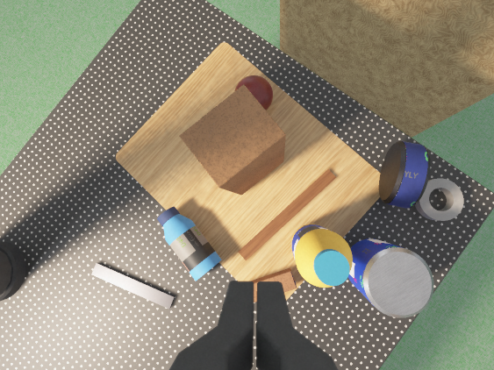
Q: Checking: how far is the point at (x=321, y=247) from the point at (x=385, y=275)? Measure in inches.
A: 4
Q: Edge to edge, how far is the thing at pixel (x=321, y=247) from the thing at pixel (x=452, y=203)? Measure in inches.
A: 5
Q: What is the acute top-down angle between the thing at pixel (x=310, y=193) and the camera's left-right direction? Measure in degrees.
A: 42
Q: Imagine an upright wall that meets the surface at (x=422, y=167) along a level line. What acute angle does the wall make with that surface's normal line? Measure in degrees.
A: 7
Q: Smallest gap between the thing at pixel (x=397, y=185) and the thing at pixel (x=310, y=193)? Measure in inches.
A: 2
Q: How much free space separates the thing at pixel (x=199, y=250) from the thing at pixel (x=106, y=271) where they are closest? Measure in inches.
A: 2
